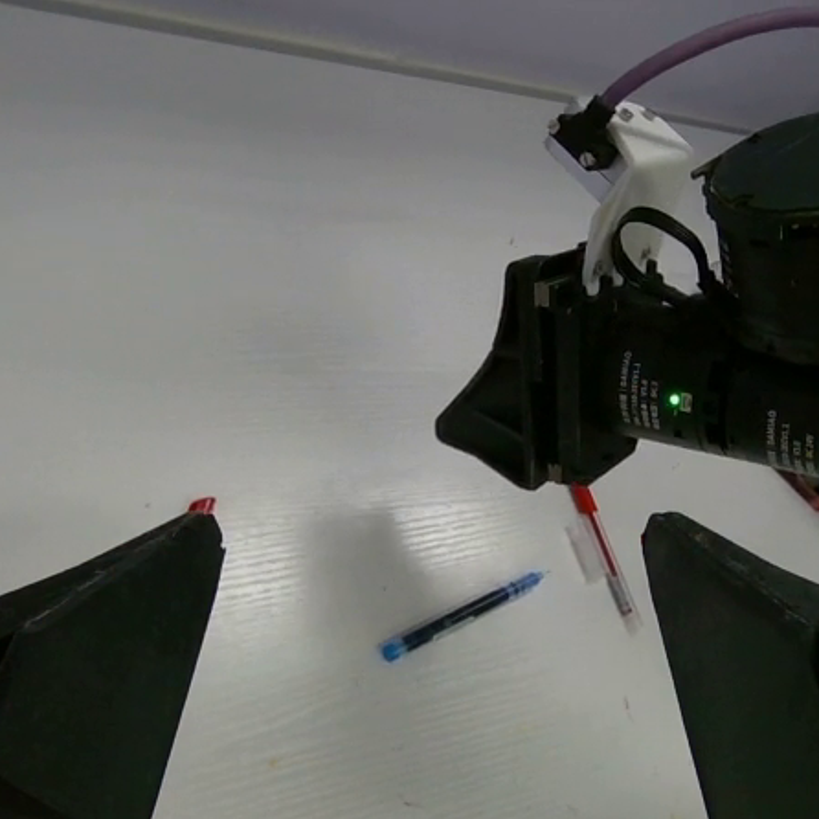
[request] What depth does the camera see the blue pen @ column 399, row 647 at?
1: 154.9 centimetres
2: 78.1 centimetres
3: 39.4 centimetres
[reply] 3
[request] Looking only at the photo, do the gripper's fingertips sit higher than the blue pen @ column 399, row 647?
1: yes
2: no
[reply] 1
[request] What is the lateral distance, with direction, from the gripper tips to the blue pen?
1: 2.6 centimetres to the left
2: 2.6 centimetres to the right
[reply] 1
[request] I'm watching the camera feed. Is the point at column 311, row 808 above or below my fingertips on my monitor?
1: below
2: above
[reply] 1
